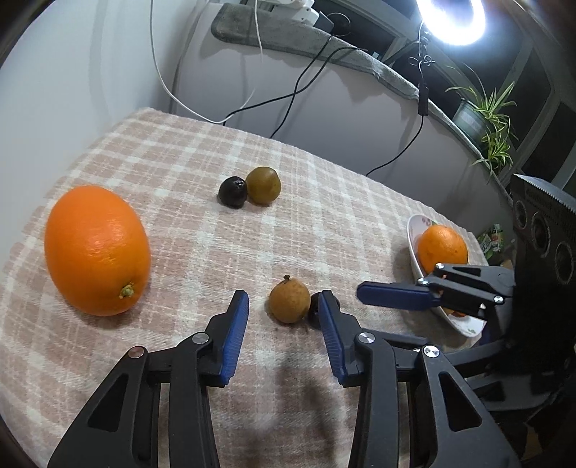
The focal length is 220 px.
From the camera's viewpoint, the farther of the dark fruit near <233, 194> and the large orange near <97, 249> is the dark fruit.
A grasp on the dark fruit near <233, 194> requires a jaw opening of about 2.5 centimeters.
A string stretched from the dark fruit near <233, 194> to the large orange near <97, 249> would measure 12.4 centimeters.
